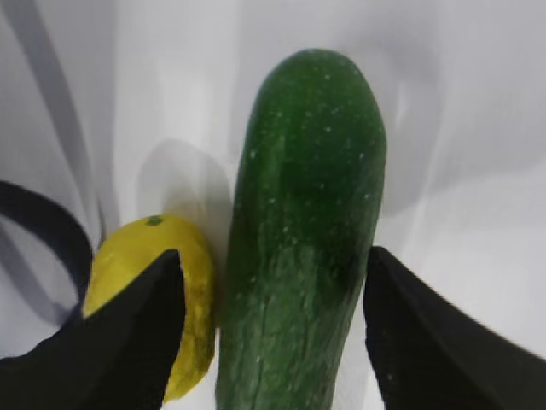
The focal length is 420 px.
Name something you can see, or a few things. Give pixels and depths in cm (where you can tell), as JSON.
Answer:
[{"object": "cucumber", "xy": [307, 239]}, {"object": "lemon", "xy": [194, 295], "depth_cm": 17.0}]

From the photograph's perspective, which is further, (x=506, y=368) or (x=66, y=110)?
(x=66, y=110)

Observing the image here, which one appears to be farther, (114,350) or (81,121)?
(81,121)

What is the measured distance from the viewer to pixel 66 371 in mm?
66

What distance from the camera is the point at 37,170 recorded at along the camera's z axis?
0.713 feet

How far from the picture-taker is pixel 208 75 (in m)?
0.175

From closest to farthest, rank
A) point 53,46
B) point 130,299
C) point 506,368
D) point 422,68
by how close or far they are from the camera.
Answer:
point 506,368, point 130,299, point 422,68, point 53,46

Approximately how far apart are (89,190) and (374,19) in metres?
0.155

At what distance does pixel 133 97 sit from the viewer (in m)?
0.189

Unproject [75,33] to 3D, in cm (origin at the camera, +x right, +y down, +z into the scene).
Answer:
(-9.1, -7.1, 19.3)

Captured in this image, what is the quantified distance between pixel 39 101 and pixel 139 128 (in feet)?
0.188

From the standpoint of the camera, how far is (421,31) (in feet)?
0.461

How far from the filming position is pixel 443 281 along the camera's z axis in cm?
15.6

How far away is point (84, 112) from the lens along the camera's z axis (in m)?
0.200

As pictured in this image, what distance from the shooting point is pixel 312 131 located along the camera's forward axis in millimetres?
120

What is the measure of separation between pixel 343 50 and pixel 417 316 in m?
0.101

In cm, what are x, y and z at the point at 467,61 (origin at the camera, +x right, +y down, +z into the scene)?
(6.3, -4.2, 13.8)

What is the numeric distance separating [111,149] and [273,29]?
0.317 feet
